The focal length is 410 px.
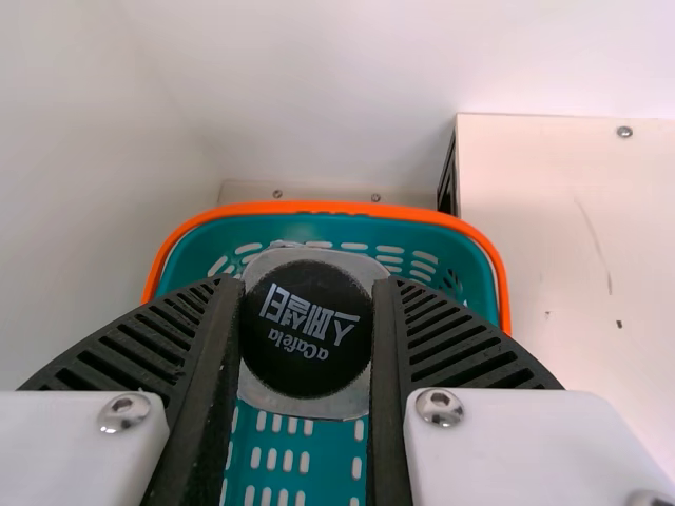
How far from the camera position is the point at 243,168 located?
1.861 ft

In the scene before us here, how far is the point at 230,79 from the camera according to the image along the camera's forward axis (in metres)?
0.430

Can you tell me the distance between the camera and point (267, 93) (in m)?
0.443

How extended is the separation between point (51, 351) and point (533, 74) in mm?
503

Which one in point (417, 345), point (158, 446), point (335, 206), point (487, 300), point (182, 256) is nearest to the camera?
point (158, 446)

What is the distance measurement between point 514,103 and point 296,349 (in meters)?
0.409

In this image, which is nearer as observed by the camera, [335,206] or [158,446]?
[158,446]

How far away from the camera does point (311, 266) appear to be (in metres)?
0.114

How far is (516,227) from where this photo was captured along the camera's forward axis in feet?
1.265

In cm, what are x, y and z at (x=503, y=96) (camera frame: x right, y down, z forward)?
(17.0, -15.4, 41.7)

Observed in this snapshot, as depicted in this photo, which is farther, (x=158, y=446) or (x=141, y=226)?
(x=141, y=226)

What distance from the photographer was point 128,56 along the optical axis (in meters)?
0.387

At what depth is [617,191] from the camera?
39.4 centimetres

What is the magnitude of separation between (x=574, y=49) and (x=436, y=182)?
222 mm

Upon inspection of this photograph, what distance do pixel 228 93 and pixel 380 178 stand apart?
223mm

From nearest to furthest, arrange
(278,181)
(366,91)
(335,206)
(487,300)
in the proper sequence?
(487,300) → (335,206) → (366,91) → (278,181)

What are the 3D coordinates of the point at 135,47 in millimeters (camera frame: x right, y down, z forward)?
(-195, -192, 393)

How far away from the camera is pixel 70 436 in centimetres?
6.1

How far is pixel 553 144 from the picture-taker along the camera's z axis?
16.55 inches

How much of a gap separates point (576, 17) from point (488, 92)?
0.095 meters

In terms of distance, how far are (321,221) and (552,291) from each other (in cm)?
21.2

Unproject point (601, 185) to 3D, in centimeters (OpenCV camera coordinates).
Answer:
(25.8, -6.0, 39.7)

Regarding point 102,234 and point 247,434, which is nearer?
point 102,234
